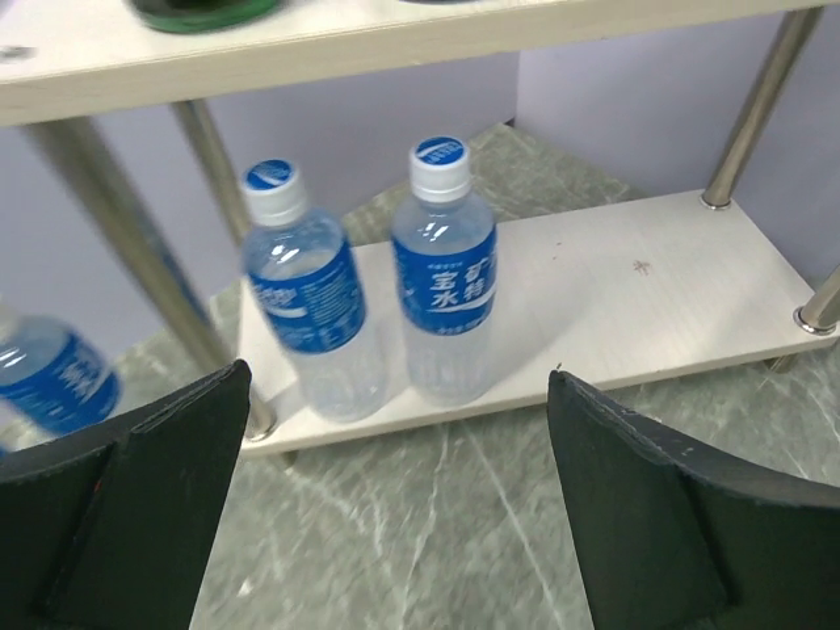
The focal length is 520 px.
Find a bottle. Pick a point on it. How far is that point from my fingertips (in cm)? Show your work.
Where the fingertips would meet: pixel (397, 379), depth: about 14.9 cm
Bottle: pixel (444, 223), depth: about 27.1 cm
Forward = object depth - fingertip depth = 27.1 - 14.9 = 12.2 cm
Right of the fingertips: about 2.0 cm
Down from the fingertips: about -6.7 cm
Distance = sqrt(forward^2 + right^2 + down^2) = sqrt(12.2^2 + 2.0^2 + (-6.7)^2) = 14.1 cm
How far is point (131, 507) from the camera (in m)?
0.089
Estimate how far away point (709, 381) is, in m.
0.468
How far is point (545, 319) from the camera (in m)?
0.445
